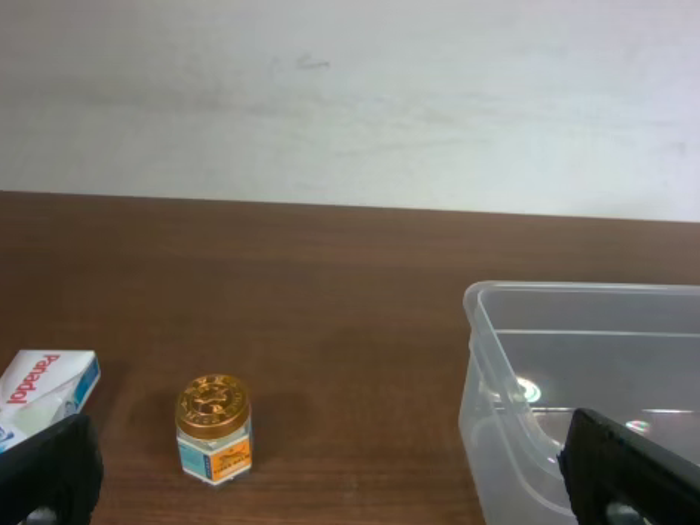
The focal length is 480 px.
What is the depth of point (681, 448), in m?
0.307
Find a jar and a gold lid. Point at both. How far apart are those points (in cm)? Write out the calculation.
Jar: at (214, 429), depth ≈ 25.1 cm
Gold lid: at (214, 398), depth ≈ 26.2 cm
Offset in the image plane ≈ 1.3 cm
Depth offset = 26.2 − 25.1 = 1.1 cm
Straight-line distance = √(offset in the image plane² + depth offset²) = √(1.3² + 1.1²) = 1.7 cm
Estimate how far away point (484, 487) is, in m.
0.267
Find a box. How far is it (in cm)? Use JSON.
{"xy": [40, 393], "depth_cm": 28.2}
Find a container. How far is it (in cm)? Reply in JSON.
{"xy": [682, 358], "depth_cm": 30.8}
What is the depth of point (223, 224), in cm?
56.8
